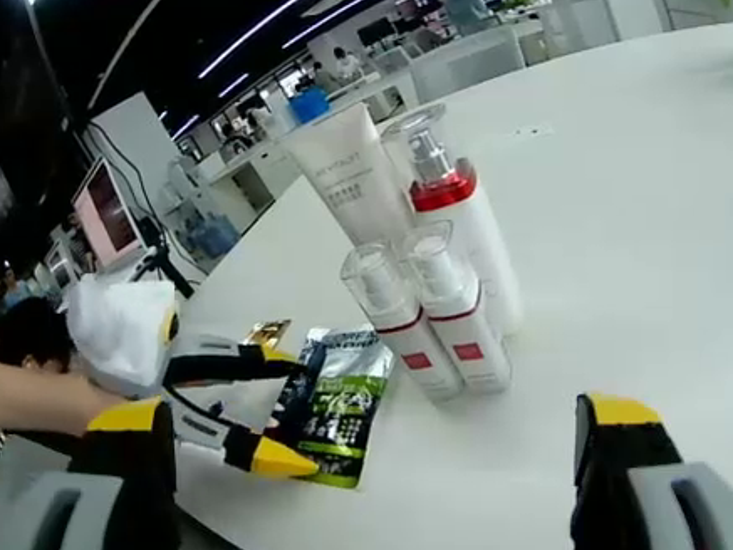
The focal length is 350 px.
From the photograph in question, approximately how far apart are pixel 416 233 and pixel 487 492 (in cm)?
15.1

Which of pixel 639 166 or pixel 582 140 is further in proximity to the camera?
pixel 582 140

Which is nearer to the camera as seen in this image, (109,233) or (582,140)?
(582,140)

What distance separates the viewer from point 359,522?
184mm

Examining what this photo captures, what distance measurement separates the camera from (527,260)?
29.0 centimetres

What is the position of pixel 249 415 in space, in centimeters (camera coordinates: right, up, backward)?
(-11.6, -14.1, -31.9)

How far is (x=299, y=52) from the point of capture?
193.70 inches

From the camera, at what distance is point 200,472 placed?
0.924 feet

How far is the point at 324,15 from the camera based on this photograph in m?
4.55

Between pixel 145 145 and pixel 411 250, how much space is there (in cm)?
454.9

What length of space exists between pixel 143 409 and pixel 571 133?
546mm

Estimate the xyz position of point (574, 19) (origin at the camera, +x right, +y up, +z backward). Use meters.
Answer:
(1.040, 1.247, -1.175)

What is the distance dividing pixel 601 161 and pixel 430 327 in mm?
319

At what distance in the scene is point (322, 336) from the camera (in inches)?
14.16

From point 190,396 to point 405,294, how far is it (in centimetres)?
35.8

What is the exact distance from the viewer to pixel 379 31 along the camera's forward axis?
4.38 metres

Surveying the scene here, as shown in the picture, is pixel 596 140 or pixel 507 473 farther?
pixel 596 140

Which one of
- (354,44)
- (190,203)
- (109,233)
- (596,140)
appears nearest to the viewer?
(596,140)

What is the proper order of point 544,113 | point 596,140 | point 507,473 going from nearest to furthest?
point 507,473, point 596,140, point 544,113

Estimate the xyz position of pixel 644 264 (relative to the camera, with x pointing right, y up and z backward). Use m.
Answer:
(0.213, 0.003, -0.209)

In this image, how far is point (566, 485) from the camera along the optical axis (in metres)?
0.14

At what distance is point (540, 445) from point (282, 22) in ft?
19.93

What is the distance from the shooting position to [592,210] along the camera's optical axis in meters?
0.29
